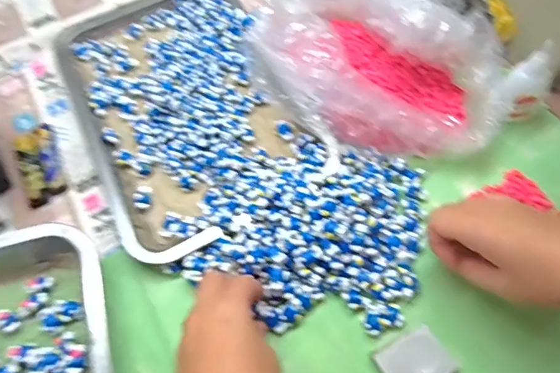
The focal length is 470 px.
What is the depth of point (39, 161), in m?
0.463
